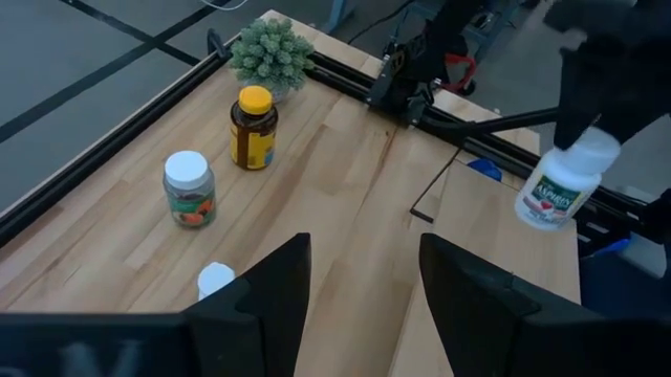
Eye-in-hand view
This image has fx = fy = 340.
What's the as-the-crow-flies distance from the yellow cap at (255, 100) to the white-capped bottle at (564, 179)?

Approx. 39.2 centimeters

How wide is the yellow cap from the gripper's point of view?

Approx. 4.6 centimeters

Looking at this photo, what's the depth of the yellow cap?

Approx. 49.0 centimeters

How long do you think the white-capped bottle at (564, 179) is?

Approx. 10.4 centimeters

